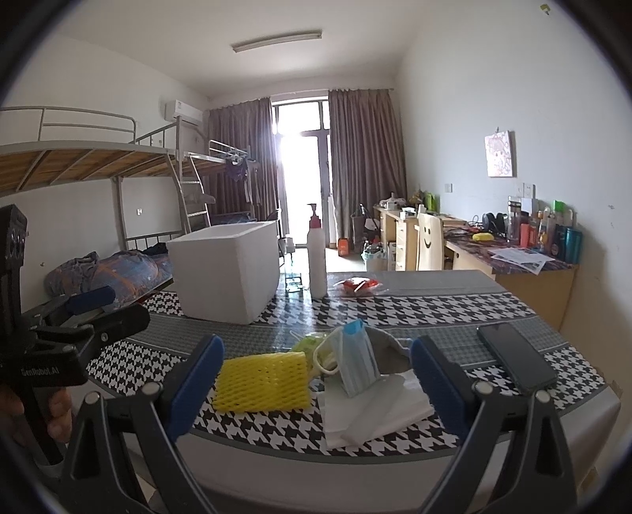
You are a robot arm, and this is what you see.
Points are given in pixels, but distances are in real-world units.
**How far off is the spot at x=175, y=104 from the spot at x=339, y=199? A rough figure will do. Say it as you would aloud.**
three hundred one centimetres

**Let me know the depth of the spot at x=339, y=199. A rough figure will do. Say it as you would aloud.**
three hundred seventy-six centimetres

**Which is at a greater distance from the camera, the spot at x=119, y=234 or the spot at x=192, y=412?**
the spot at x=119, y=234

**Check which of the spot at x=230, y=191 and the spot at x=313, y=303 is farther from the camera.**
the spot at x=230, y=191

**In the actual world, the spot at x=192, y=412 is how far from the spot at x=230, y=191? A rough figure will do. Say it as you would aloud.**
four hundred twenty-nine centimetres

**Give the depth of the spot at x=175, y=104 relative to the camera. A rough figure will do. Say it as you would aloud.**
two hundred forty-three centimetres

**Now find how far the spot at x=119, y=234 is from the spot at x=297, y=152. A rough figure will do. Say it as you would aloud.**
three hundred one centimetres

